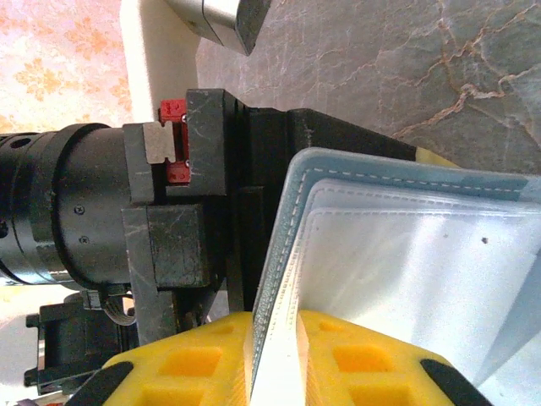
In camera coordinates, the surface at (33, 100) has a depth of 0.491 m.
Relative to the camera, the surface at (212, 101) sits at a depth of 0.074 m.
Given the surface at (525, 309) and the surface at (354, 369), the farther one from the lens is the surface at (525, 309).
